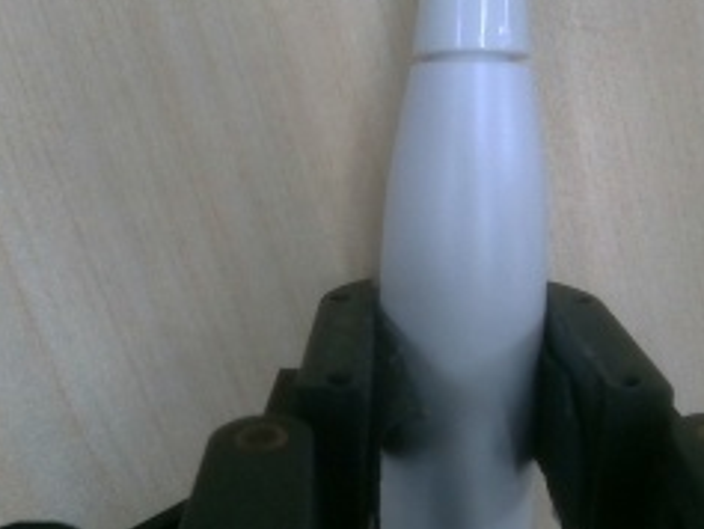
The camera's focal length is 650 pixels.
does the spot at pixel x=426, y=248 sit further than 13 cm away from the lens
No

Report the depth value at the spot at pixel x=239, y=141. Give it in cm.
~10.4 cm

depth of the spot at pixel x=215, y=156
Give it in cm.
~10.4 cm

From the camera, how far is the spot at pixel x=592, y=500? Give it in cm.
~7.2 cm

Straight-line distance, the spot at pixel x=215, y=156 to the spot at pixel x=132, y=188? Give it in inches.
~0.6 in

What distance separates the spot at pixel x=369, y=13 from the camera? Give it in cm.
~9.9 cm

